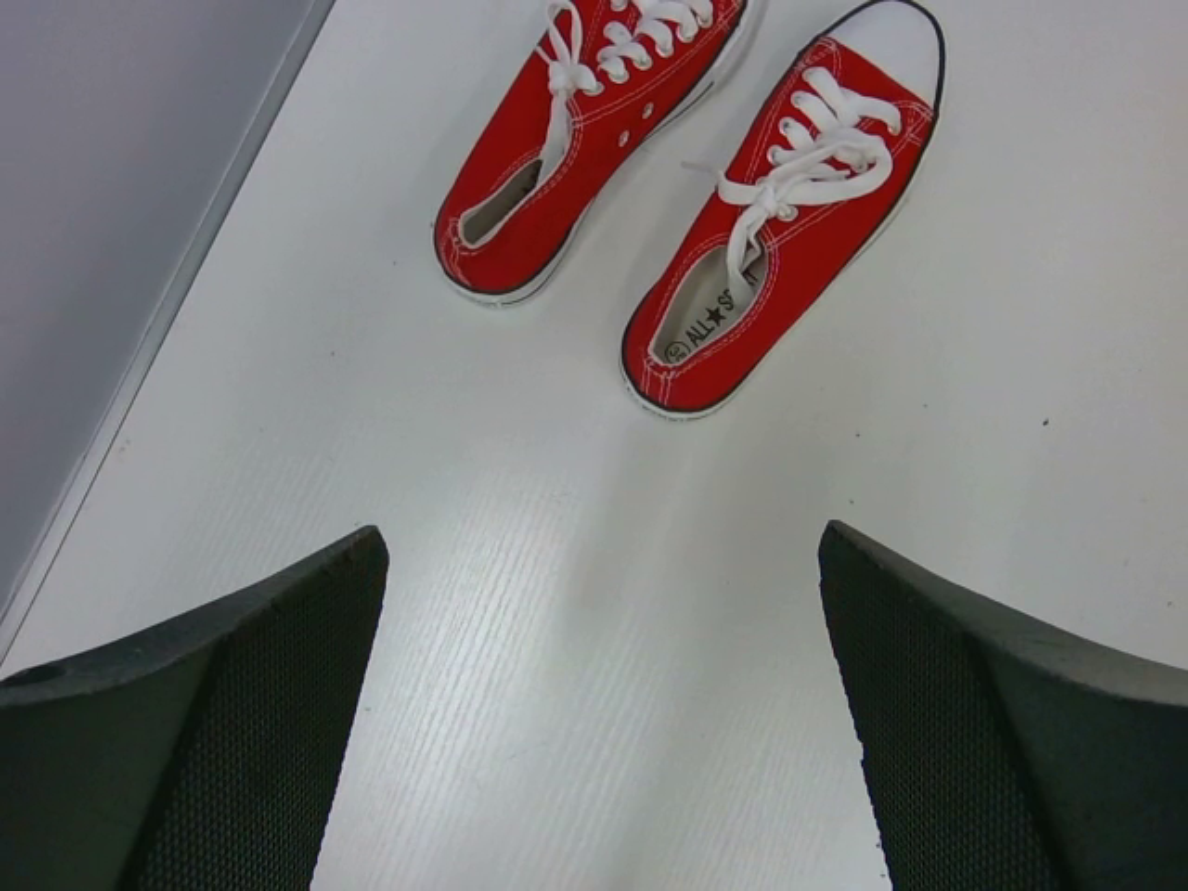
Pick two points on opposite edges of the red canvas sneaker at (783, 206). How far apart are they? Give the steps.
True span ≈ 7.4 cm
Endpoints: (727, 171), (856, 251)
Apparent span = √((856 - 727)² + (251 - 171)²) = 152 px
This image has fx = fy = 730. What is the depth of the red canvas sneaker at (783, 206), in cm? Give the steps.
Distance from the camera = focal length × true span / apparent span = 730 × 7.4 / 152 = 35.5 cm
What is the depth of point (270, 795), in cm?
9.9
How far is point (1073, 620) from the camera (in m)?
0.364
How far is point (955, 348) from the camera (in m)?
0.383
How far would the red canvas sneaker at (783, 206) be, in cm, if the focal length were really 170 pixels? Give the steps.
Distance from the camera = focal length × true span / apparent span = 170 × 7.4 / 152 = 8.3 cm
